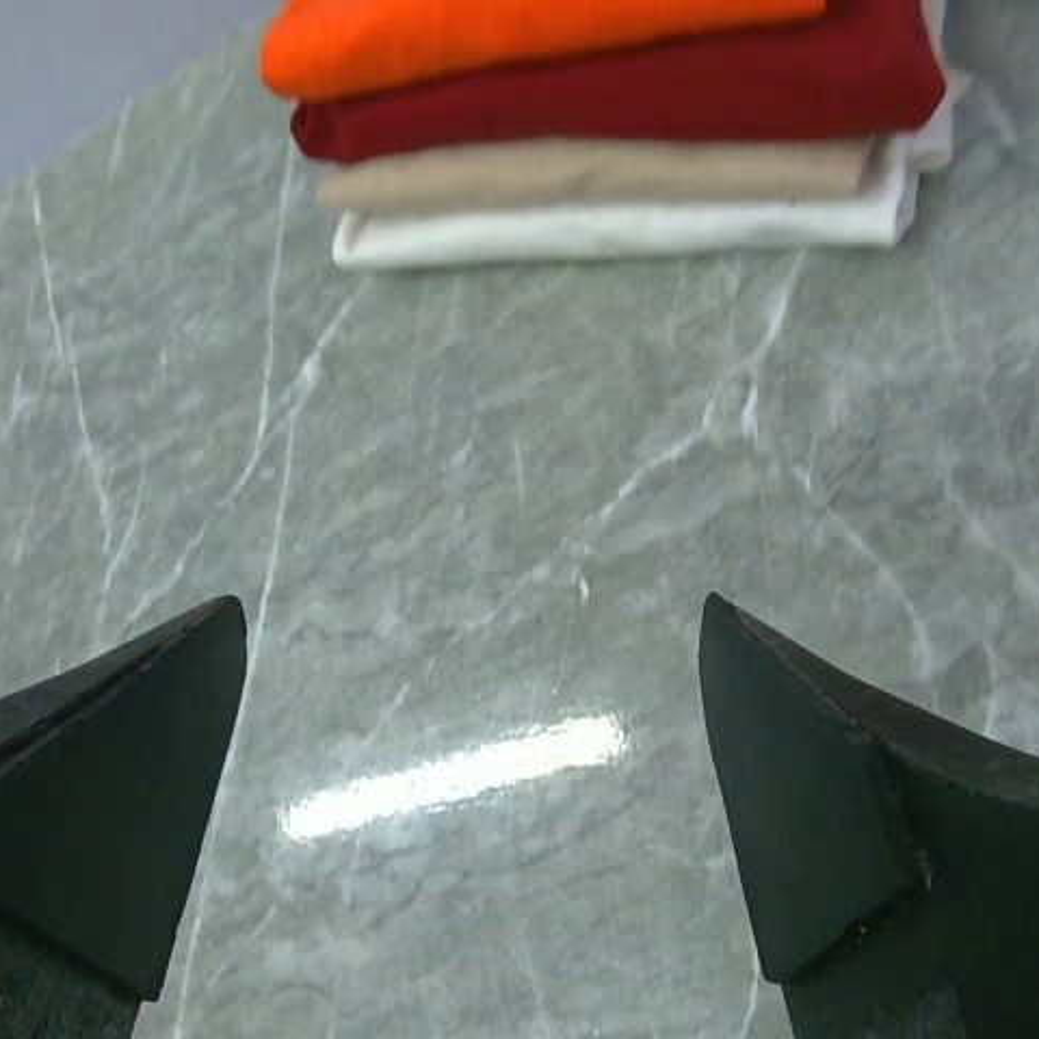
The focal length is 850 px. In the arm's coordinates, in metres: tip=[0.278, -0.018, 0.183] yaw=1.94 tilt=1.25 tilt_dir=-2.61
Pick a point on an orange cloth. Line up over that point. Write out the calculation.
Orange cloth: pixel (330, 48)
Where the gripper would land: (703, 718)
Gap right in the picture: about -0.096 m
Gap up in the picture: about 0.239 m
Picture right, in the arm's axes = (cos(yaw), sin(yaw)) = (cos(1.94), sin(1.94)) = (-0.361, 0.933)
Picture up, in the arm's axes = (-sin(yaw), cos(yaw)) = (-0.933, -0.361)
Move = gap right * picture right + gap up * picture up = -0.096 * (-0.361, 0.933) + 0.239 * (-0.933, -0.361) = (-0.188, -0.176) m
New position = tip + move = (0.278, -0.018) + (-0.188, -0.176) = (0.090, -0.194) m
Distance to move = sqrt((-0.188)^2 + (-0.176)^2) = 0.258 m
Lined up to begin with (within 0.02 m)? 0.258 >= 0.02, so no
